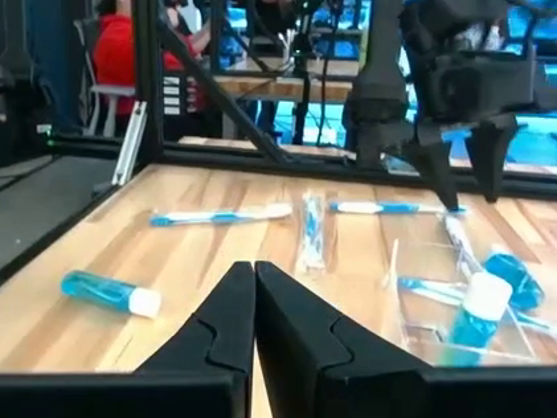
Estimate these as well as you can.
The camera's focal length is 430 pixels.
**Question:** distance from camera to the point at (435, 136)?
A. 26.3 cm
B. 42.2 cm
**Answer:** B

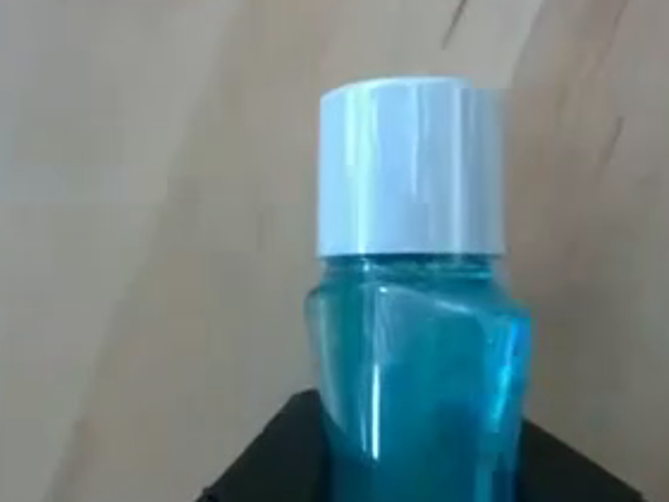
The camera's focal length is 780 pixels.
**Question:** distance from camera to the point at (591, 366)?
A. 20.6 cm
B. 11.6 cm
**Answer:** B

